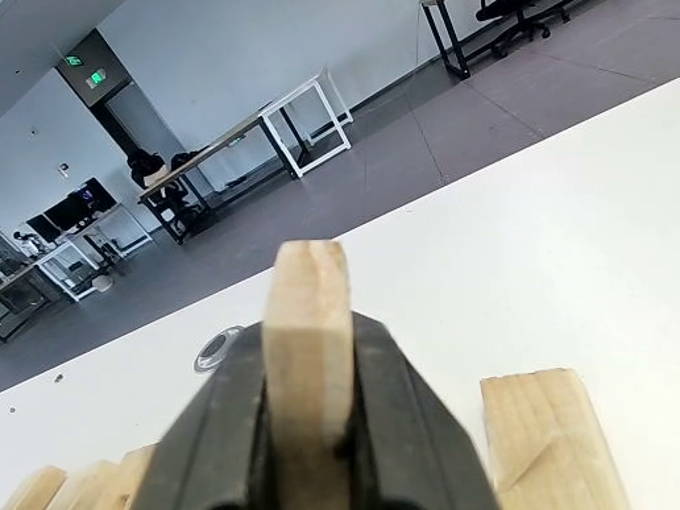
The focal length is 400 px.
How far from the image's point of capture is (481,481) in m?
0.06

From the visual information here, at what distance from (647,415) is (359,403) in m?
0.15

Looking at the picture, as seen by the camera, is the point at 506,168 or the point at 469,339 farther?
the point at 506,168

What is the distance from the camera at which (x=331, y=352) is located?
0.198ft

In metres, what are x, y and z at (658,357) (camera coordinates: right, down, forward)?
(0.133, 0.043, 0.169)

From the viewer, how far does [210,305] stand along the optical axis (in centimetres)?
46.0

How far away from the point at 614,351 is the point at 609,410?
3.1 cm

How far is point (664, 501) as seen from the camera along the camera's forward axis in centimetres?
13.0

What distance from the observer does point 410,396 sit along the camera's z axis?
0.06 metres

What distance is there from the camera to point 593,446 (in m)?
0.14

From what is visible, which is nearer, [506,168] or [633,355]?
[633,355]

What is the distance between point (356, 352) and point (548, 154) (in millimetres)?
330

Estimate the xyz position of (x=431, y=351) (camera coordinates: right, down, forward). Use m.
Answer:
(0.054, 0.057, 0.235)

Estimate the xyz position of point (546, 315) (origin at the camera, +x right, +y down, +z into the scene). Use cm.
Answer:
(10.9, 3.2, 21.4)

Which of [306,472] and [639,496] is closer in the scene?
[306,472]

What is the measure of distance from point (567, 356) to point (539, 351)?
0.042 ft

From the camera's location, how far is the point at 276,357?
61 millimetres

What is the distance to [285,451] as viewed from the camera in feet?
0.20

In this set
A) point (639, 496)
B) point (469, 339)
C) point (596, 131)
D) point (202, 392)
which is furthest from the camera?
point (596, 131)

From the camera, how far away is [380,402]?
0.06 metres

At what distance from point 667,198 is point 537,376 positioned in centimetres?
15.1

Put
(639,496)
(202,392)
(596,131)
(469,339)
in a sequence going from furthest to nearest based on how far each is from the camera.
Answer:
(596,131) → (469,339) → (639,496) → (202,392)

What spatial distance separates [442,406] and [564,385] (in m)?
0.12
